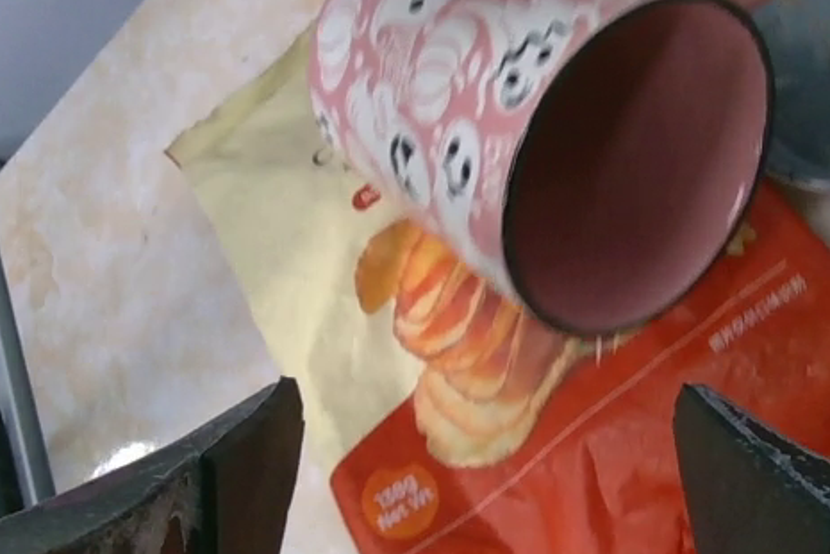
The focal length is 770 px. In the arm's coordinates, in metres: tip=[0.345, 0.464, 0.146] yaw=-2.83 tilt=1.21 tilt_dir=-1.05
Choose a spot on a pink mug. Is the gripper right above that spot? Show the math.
Pink mug: at (543, 84)
Going straight down, the gripper lands at: (650, 449)
Gap right in the image ≈ 0.015 m (as if seen from straight overhead; perspective puts the point's pixel left of the landing spot)
Gap up in the image ≈ 0.062 m
Image right, in the arm's axes = (cos(yaw), sin(yaw)) = (cos(-2.83), sin(-2.83)) = (-0.952, -0.307)
Image up, in the arm's axes = (-sin(yaw), cos(yaw)) = (0.307, -0.952)
Move = gap right × image right + gap up × image up = 0.015 × (-0.952, -0.307) + 0.062 × (0.307, -0.952) = (0.005, -0.064) m
New position = tip + move = (0.345, 0.464) + (0.005, -0.064) = (0.350, 0.400) m
Distance to move = √(0.005² + (-0.064)²) = 0.064 m
Lined up (within 0.02 m)? 0.064 ≥ 0.02, so no
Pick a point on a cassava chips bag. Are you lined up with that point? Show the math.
Cassava chips bag: at (489, 424)
Going straight down, the gripper lands at: (650, 449)
Gap right in the image ≈ -0.057 m
Gap up in the image ≈ 0.011 m
Image right, in the arm's axes = (cos(yaw), sin(yaw)) = (cos(-2.83), sin(-2.83)) = (-0.952, -0.307)
Image up, in the arm's axes = (-sin(yaw), cos(yaw)) = (0.307, -0.952)
Move = gap right × image right + gap up × image up = -0.057 × (-0.952, -0.307) + 0.011 × (0.307, -0.952) = (0.058, 0.007) m
New position = tip + move = (0.345, 0.464) + (0.058, 0.007) = (0.403, 0.471) m
Distance to move = √(0.058² + 0.007²) = 0.058 m
Lined up (within 0.02 m)? 0.058 ≥ 0.02, so no
